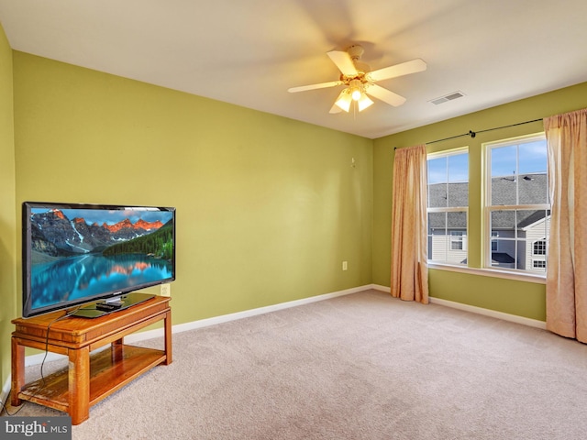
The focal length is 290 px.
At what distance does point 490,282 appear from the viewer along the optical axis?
3518 mm

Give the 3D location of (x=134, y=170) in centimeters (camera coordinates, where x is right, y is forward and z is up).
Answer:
(-150, 276, 46)

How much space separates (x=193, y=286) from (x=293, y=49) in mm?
2423

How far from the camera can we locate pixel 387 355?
8.25 feet

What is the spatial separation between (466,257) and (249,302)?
2.85 m

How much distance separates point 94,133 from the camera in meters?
2.56

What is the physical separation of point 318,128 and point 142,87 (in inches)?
89.0

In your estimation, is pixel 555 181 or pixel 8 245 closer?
pixel 8 245

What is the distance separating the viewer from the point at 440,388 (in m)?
2.02

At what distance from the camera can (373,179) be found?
4.85 m

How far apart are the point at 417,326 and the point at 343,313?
2.78ft

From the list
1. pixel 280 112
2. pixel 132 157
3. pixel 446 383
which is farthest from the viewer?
pixel 280 112

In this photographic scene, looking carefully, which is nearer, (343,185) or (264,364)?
(264,364)

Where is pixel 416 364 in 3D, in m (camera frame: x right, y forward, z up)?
(1.00, 2.36, -1.17)

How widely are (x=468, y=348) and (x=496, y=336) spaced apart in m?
0.51

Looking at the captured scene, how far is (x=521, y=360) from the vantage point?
2408 millimetres

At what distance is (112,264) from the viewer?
2119mm

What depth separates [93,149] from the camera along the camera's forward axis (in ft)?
8.39

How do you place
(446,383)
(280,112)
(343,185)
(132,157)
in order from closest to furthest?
(446,383) < (132,157) < (280,112) < (343,185)

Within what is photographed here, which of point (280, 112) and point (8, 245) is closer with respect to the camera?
point (8, 245)

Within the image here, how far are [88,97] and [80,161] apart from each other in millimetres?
573

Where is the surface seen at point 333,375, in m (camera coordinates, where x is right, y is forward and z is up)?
(0.30, 2.18, -1.16)

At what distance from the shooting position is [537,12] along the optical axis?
186 cm
